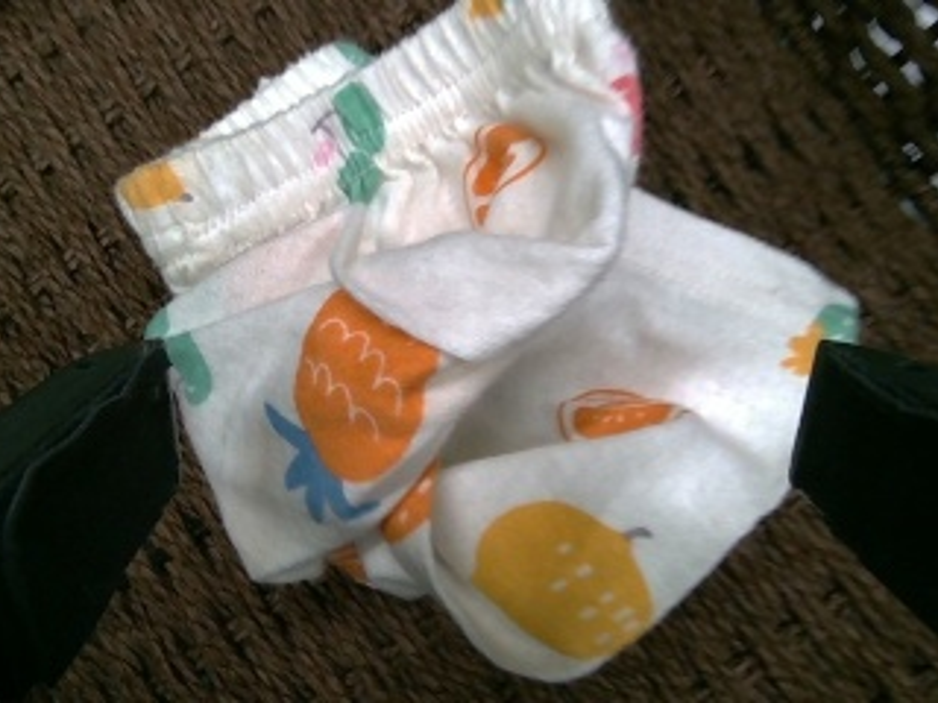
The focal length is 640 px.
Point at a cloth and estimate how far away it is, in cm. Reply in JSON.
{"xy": [490, 352], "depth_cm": 9.2}
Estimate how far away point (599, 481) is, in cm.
12.1
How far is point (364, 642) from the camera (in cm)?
15.7
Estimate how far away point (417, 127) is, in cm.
12.7
